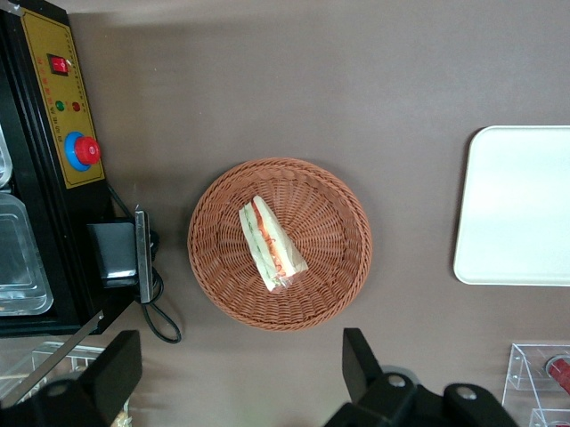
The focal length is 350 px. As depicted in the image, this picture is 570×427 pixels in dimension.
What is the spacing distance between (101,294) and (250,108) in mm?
385

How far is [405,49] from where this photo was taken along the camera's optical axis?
1.676 ft

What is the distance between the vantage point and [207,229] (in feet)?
1.879

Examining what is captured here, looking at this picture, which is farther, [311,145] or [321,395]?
[321,395]

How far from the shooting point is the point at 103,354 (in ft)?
0.393

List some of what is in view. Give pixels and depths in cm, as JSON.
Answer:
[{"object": "round reddish-brown basket", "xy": [329, 267], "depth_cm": 59.7}, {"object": "sandwich", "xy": [272, 245], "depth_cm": 50.4}, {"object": "cream tray", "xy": [521, 205], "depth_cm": 56.0}]

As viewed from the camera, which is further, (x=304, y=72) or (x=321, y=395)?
(x=321, y=395)

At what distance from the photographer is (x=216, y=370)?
2.266 feet

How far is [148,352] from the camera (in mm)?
689

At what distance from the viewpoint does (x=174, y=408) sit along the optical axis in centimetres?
72.5

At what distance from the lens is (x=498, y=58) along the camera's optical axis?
19.92 inches

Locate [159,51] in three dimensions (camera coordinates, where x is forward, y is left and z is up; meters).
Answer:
(0.532, 0.198, 0.259)

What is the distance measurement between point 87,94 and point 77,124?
0.234ft

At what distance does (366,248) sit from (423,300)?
0.178 metres

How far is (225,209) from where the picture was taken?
581mm

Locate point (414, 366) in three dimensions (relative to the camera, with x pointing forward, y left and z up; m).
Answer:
(0.660, -0.244, -0.286)

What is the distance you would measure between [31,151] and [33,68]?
0.345 ft

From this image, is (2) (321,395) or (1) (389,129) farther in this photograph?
(2) (321,395)
